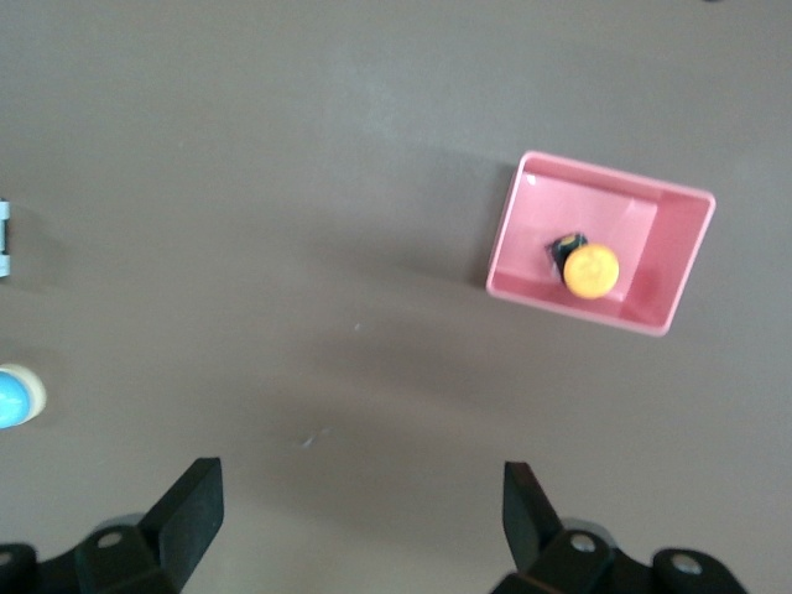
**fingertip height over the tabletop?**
About 29 centimeters

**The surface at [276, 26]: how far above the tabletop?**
About 0 centimeters

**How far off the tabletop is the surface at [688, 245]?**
About 6 centimeters

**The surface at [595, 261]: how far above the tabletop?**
About 8 centimeters

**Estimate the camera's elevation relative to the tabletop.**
About 43 centimeters

